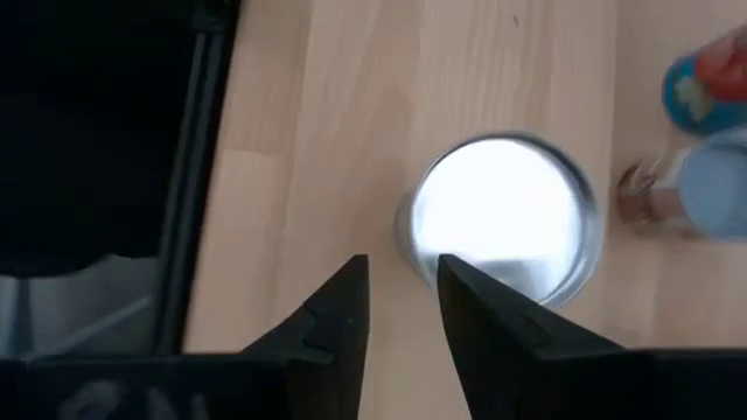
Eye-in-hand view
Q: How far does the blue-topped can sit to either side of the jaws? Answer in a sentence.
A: Lining my fingers up with the blue-topped can takes a sideways move of 8.2 inches right.
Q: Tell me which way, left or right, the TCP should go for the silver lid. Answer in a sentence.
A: In this image, the silver lid sits on the gripper's right.
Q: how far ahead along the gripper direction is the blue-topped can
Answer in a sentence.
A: Depth-wise, along the approach, the blue-topped can lies in front of the fingers by 6.5 inches.
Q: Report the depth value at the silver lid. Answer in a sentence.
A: Seen from the camera, the silver lid lies at a depth of 5.3 inches.
